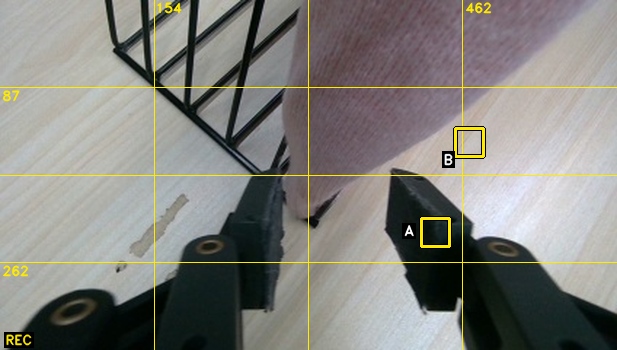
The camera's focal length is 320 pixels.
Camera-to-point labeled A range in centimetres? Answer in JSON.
{"value_cm": 7.4}
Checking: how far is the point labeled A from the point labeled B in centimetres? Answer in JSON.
{"value_cm": 13.5}
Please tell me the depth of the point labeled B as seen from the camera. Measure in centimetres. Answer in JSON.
{"value_cm": 18.7}
